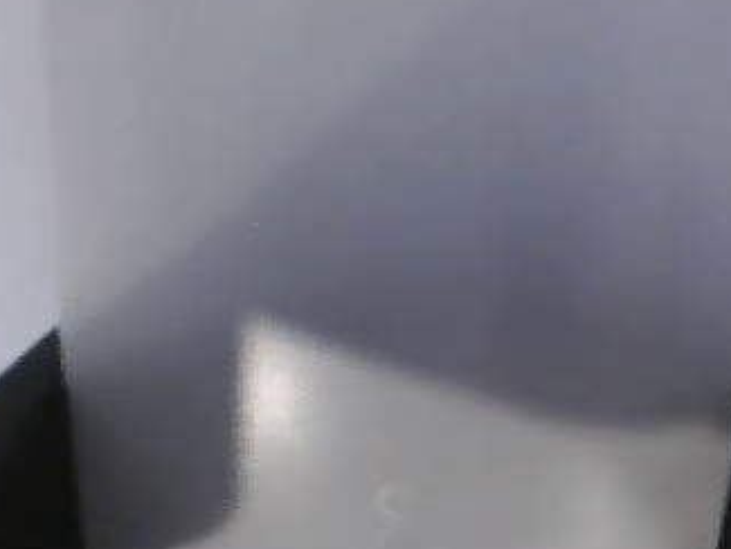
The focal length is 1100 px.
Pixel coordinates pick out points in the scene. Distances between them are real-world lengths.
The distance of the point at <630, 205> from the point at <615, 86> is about 0.01 m.
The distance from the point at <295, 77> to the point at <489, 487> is 0.04 m.
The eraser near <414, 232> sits 0.10 m from the camera.
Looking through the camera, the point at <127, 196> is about 0.10 m away.
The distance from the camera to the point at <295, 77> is 0.09 m.
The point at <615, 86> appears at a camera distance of 0.09 m.
